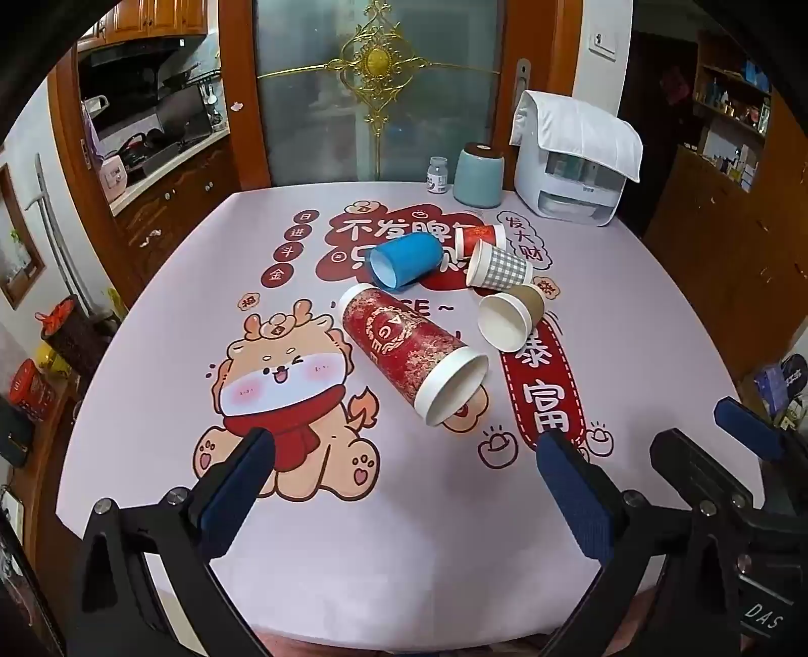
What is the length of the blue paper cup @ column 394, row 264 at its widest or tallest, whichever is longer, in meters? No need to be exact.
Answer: 0.11 m end to end.
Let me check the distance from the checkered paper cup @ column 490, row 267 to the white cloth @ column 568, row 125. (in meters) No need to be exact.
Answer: Around 0.40 m.
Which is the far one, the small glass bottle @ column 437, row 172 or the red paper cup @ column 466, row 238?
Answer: I'd go with the small glass bottle.
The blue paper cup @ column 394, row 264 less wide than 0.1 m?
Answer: Yes
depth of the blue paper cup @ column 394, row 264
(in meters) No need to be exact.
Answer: Depth: 0.41 m.
